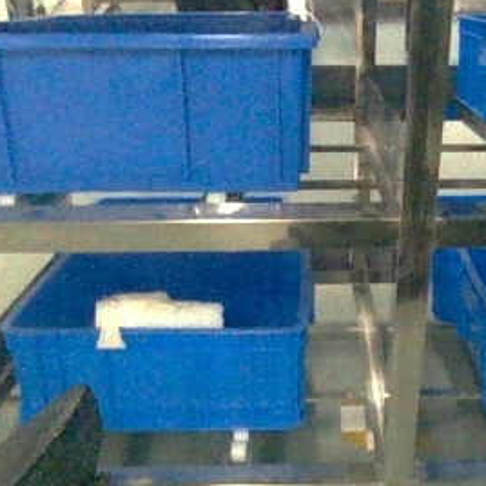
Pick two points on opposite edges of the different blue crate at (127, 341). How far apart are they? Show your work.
Real span ≈ 40.8 cm
Edge pixels: (8, 341), (305, 341)
Span in the image = 305 - 8 = 297 px
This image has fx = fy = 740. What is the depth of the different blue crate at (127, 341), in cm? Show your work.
Distance = focal length * real span / span in the image = 740 * 40.8 / 297 = 101.7 cm
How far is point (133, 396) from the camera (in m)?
1.043
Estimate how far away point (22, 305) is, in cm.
108.1
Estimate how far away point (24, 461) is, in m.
0.083
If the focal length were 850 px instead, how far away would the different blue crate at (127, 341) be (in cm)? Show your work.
Distance = focal length * real span / span in the image = 850 * 40.8 / 297 = 116.8 cm
